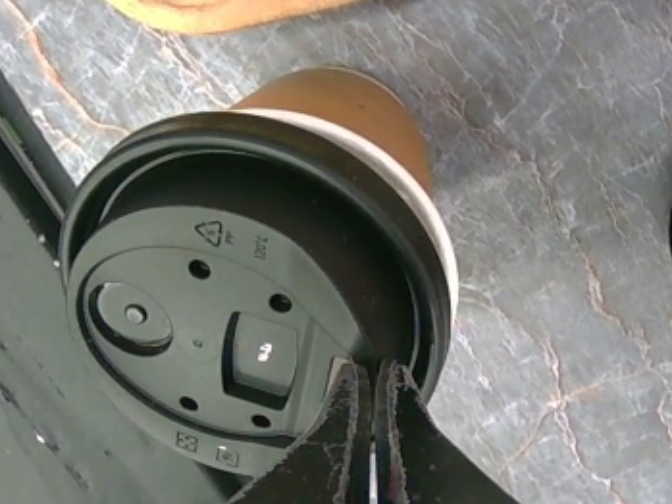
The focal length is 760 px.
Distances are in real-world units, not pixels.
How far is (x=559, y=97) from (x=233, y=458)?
0.155m

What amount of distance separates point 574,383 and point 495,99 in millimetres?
122

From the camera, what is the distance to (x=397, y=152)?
19.4cm

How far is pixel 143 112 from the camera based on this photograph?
0.269 metres

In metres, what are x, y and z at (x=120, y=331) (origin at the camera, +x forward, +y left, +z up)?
(0.161, 0.045, -0.017)

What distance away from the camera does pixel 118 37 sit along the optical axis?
258mm

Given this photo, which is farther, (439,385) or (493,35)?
(439,385)

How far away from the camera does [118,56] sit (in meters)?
0.261

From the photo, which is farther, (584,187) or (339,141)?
(584,187)

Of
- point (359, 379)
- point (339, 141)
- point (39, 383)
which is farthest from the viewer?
point (39, 383)

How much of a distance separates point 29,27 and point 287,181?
0.161 metres

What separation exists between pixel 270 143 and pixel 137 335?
5.1 centimetres

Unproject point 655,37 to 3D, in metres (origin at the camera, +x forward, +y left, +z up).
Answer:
(0.230, -0.100, 0.067)

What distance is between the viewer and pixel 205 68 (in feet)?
0.847

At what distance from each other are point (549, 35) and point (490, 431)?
165mm

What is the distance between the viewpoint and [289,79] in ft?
0.731

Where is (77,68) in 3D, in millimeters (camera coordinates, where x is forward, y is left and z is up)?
(266, 88, 63)

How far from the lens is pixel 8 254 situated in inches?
12.11

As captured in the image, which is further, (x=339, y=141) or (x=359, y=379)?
(x=339, y=141)

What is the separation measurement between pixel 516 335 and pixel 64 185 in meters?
0.182

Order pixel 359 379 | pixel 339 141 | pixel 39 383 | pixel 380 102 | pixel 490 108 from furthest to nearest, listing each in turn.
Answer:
pixel 39 383 → pixel 490 108 → pixel 380 102 → pixel 339 141 → pixel 359 379

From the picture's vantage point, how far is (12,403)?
13.51 inches

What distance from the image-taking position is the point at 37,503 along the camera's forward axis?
0.374 metres
